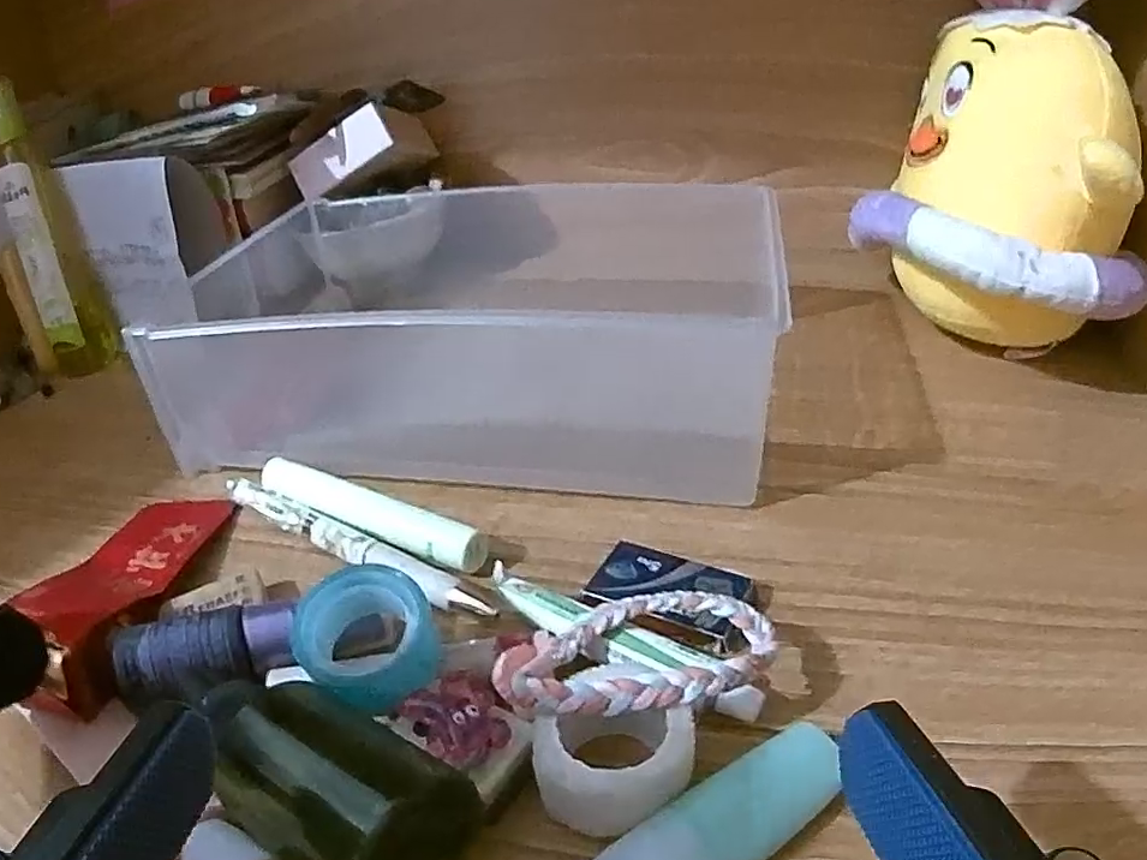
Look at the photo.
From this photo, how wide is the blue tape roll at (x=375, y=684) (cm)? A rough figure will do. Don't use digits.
Four centimetres

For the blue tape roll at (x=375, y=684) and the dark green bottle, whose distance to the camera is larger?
The blue tape roll

